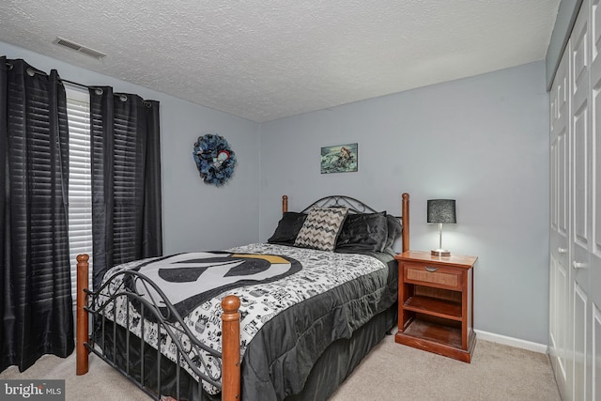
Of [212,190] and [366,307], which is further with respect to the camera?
[212,190]

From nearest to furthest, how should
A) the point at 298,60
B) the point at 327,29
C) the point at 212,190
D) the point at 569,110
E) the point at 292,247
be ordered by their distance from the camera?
the point at 569,110 < the point at 327,29 < the point at 298,60 < the point at 292,247 < the point at 212,190

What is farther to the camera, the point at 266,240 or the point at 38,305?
the point at 266,240

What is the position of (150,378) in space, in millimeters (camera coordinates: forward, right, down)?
(1791, -889, 1059)

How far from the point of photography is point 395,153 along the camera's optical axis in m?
3.30

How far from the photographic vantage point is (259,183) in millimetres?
4492

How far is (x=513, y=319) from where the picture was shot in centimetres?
265

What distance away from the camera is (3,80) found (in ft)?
7.02

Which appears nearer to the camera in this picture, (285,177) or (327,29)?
(327,29)

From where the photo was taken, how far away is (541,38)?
7.22ft

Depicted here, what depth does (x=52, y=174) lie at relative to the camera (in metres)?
2.41

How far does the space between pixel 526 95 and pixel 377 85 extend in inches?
50.7

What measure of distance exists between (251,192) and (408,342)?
2.75 metres

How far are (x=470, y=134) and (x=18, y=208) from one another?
150 inches

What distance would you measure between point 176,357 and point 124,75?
2.58 meters

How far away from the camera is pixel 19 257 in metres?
2.23

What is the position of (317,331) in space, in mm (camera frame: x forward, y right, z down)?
(1722, 99, 750)

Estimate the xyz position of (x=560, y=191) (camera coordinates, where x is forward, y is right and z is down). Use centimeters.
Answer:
(196, 169, -6)

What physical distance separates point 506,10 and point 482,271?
2098 mm

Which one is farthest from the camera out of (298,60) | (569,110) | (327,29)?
(298,60)

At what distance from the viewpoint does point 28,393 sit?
74.7 inches

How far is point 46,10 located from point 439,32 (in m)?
2.58

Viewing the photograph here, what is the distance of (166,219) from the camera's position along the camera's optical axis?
3.34 m
